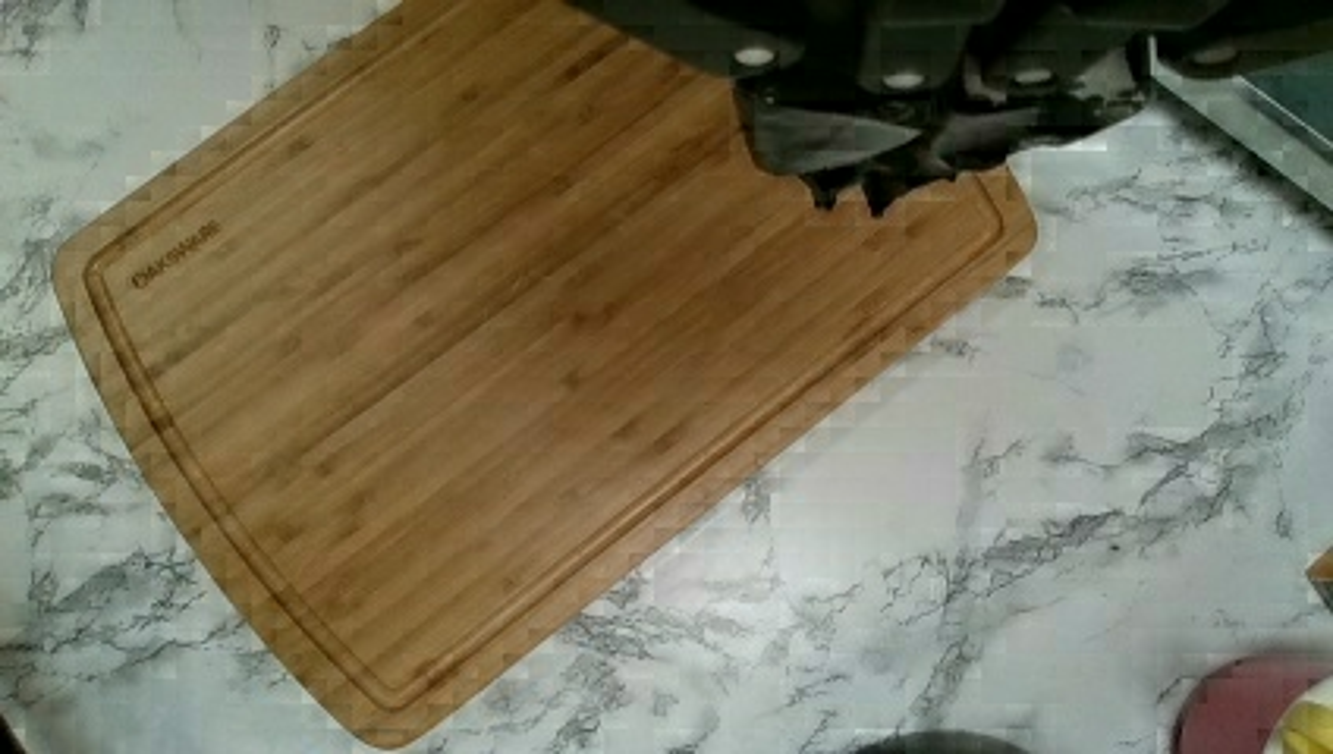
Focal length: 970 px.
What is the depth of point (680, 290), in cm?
46.6
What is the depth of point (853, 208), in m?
0.472
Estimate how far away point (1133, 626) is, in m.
0.452
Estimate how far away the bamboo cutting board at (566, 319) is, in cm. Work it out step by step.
Actual size ≈ 29.5 cm
Edges: (347, 43), (712, 503)
Size in pixels = √((712 − 347)² + (503 − 43)²) = 587 px
Depth = focal length × actual size / size in pixels = 970 × 29.5 / 587 = 48.7 cm
